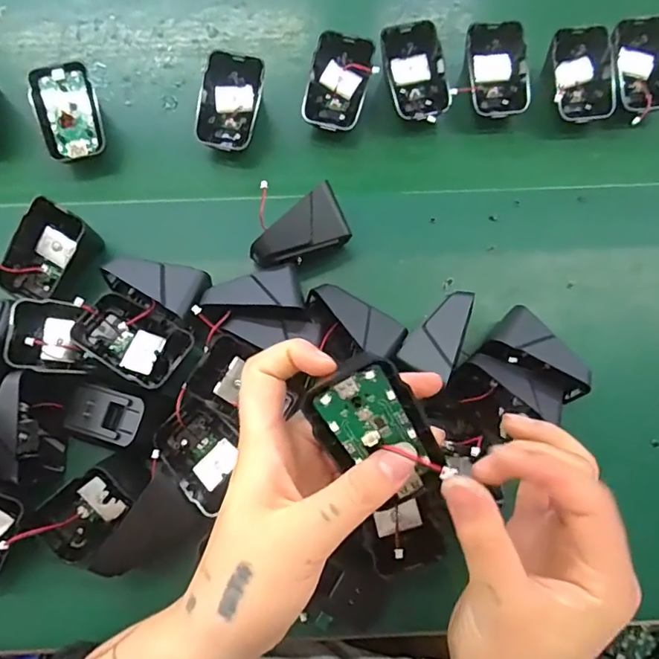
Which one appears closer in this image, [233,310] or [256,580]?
[256,580]

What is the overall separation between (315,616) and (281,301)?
197 millimetres

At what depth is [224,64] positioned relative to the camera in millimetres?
385

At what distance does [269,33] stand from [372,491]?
395mm

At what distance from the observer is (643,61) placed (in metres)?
0.406

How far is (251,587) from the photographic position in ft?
0.655

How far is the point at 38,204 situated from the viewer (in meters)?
0.345

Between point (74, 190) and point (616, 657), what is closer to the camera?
point (74, 190)

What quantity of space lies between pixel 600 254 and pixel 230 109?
0.298m

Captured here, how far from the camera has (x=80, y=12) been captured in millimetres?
444

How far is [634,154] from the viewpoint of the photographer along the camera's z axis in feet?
1.334

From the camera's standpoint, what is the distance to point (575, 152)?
1.341 feet

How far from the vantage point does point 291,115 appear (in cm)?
41.7

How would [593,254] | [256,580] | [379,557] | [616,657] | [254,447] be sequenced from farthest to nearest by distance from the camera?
[616,657] → [593,254] → [379,557] → [254,447] → [256,580]

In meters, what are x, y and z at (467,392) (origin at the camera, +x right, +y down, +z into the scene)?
(0.091, 0.042, 0.341)

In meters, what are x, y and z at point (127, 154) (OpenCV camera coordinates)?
(-0.162, -0.140, 0.413)

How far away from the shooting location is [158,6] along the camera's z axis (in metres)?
0.443

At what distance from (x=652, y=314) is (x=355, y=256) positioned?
21.5cm

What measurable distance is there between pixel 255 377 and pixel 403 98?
10.95 inches

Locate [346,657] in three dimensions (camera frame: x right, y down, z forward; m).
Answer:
(0.013, 0.242, 0.381)

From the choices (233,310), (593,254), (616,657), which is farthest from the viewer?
(616,657)

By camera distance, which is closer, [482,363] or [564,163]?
[482,363]

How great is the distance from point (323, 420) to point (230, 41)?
0.363 m
